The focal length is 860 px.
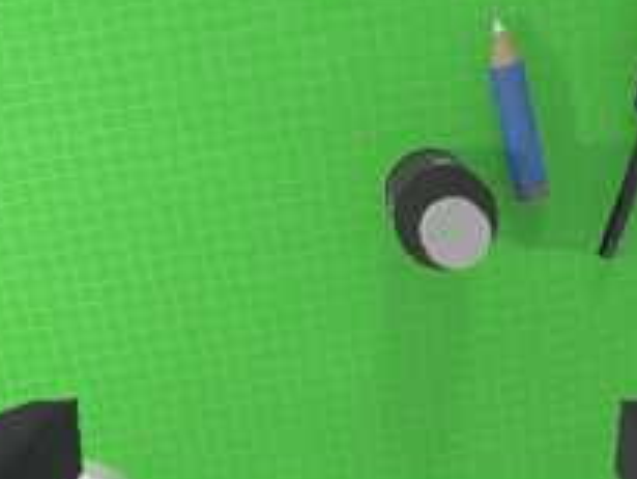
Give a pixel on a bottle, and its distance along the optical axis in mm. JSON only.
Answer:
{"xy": [439, 209], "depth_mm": 372}

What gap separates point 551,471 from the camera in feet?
1.695

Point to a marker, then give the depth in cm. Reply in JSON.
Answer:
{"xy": [517, 119], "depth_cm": 44.8}

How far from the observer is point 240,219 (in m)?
0.482

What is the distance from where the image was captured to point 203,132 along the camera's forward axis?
470 millimetres

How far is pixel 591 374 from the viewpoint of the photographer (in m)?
0.502

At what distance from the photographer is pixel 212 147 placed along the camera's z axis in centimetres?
47.2

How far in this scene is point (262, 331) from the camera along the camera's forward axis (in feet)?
1.631
